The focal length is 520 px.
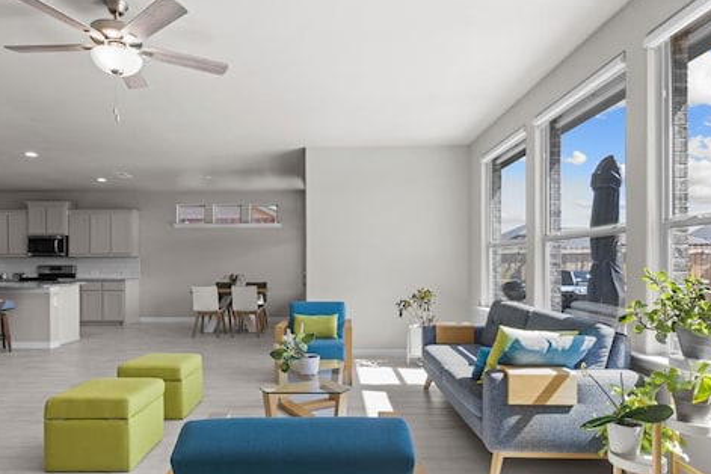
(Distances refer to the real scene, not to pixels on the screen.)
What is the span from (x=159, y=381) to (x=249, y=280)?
24.7ft

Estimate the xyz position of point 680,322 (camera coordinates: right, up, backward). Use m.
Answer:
(1.31, -0.35, -2.16)

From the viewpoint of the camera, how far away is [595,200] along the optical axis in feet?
13.3

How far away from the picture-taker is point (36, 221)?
10363 mm

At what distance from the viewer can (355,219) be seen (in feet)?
22.5

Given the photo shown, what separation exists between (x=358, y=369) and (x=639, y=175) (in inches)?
139

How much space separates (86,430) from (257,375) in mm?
2660

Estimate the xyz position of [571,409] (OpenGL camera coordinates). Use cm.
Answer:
(117, -94, -285)

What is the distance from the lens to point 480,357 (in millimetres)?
3435

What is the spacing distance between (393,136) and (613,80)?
2.98 meters

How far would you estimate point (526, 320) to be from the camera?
4.25 metres

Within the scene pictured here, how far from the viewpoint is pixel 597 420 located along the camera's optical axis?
233cm

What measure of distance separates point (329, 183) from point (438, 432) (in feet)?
12.9

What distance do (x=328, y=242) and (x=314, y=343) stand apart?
2019 mm

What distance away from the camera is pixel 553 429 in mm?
2834

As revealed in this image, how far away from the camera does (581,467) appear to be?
10.2 feet

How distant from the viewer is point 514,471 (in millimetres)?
3005

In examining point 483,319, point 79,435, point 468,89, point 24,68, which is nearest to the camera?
point 79,435

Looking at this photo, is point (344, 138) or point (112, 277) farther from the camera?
point (112, 277)

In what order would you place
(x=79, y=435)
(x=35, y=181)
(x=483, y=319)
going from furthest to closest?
(x=35, y=181) → (x=483, y=319) → (x=79, y=435)

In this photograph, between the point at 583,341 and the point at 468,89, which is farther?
the point at 468,89

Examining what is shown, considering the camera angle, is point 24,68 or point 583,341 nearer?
point 583,341

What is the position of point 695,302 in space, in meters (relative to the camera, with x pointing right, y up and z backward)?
(1.38, -0.27, -2.18)
